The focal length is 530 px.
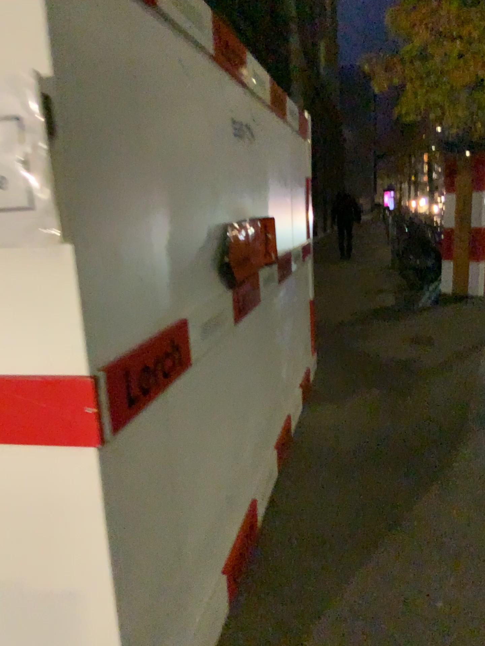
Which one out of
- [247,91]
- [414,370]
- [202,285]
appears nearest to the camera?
[202,285]

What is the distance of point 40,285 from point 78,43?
0.47 metres

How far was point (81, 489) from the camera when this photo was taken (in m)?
1.14

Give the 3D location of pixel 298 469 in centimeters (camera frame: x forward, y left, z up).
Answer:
(299, -32, -86)

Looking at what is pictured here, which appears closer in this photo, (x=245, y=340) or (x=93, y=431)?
(x=93, y=431)

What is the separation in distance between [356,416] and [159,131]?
108 inches

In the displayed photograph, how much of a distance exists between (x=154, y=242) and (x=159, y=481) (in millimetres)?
650

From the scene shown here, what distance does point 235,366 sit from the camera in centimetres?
225

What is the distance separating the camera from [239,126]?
233 cm

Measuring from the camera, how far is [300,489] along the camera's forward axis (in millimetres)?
2768

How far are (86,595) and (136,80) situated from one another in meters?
1.20

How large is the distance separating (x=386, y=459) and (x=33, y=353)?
2.41 metres

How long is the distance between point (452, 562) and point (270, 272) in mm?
1786

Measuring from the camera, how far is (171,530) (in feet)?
4.96

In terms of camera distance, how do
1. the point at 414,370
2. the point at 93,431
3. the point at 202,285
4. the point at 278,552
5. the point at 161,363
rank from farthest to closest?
1. the point at 414,370
2. the point at 278,552
3. the point at 202,285
4. the point at 161,363
5. the point at 93,431

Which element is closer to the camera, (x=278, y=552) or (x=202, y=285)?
(x=202, y=285)

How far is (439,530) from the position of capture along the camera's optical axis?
2.38 meters

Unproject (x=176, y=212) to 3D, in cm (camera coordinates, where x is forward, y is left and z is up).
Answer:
(163, 20, 32)

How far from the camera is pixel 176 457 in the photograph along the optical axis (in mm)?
1588

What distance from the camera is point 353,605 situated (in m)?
1.91

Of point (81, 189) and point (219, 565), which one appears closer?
point (81, 189)

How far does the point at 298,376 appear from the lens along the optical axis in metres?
4.53

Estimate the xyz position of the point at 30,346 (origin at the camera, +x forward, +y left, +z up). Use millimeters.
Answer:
(1110, 439, -62)
